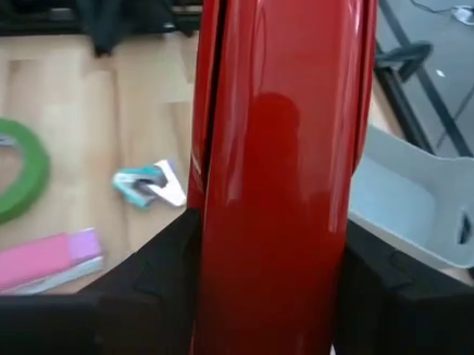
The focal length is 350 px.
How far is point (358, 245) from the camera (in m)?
0.078
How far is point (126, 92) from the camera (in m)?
0.465
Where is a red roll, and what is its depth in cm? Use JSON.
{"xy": [278, 150], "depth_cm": 7.1}
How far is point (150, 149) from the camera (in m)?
0.432
